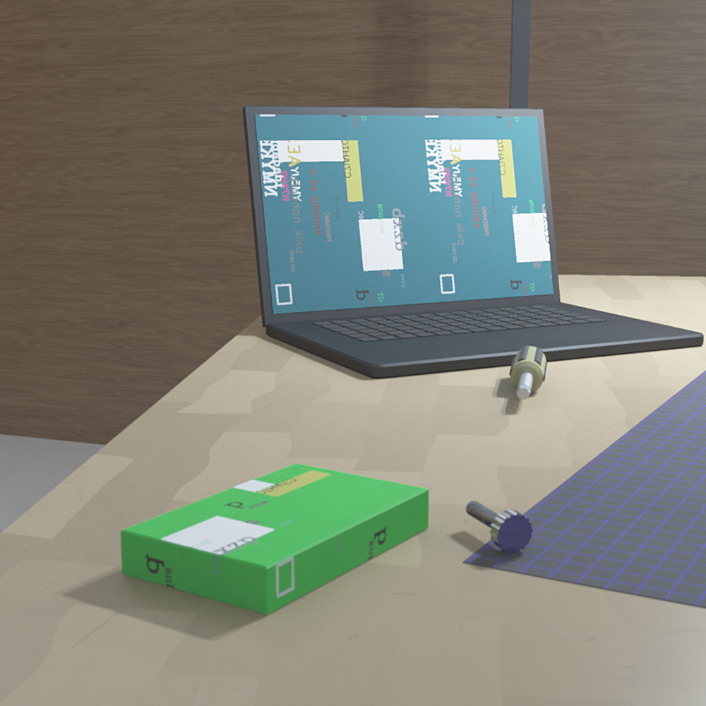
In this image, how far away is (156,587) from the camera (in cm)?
51.6

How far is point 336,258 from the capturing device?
117.4 cm

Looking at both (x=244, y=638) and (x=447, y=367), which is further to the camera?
(x=447, y=367)

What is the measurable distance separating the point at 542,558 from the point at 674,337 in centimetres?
56.9

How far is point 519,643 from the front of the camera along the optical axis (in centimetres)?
46.1

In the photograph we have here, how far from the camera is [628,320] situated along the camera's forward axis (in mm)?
1159

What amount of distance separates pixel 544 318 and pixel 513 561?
0.64m

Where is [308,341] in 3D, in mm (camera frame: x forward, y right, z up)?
(1051, -39, 10)

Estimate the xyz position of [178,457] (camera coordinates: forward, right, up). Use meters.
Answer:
(0.719, -0.105, -0.063)

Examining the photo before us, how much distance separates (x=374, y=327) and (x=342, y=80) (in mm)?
2329

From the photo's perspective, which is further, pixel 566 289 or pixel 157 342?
pixel 157 342

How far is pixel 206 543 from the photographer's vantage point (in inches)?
20.04

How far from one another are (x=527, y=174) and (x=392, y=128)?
0.17 meters

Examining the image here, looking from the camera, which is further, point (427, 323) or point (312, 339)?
point (427, 323)

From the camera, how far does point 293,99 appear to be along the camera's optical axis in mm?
3382

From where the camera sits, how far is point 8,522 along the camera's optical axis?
3.06 meters

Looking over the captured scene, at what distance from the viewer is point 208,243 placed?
355.1cm

